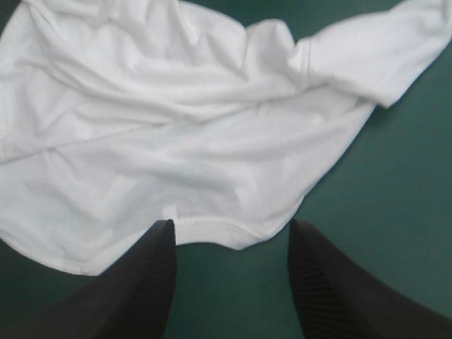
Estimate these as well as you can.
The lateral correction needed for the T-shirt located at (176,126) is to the left.
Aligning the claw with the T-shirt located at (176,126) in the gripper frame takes 5.6 cm to the left and 3.6 cm down.
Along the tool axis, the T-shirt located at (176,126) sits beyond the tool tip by 26.8 cm.
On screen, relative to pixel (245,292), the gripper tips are higher.
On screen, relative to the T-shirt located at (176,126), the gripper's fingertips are lower.
